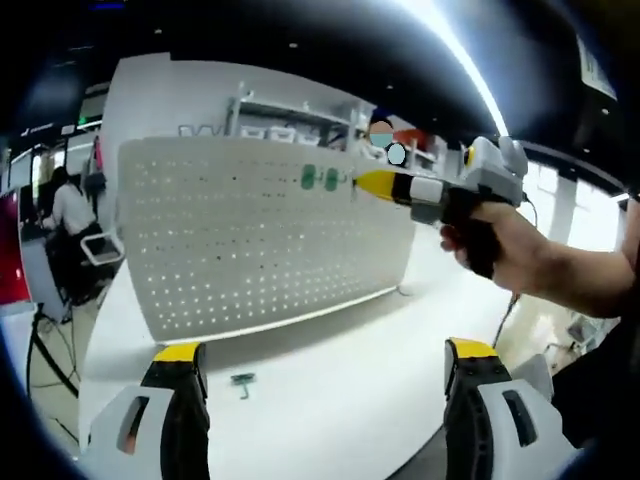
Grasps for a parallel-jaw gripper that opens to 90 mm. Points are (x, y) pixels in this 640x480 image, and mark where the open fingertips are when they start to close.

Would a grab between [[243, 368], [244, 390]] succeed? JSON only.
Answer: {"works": true}

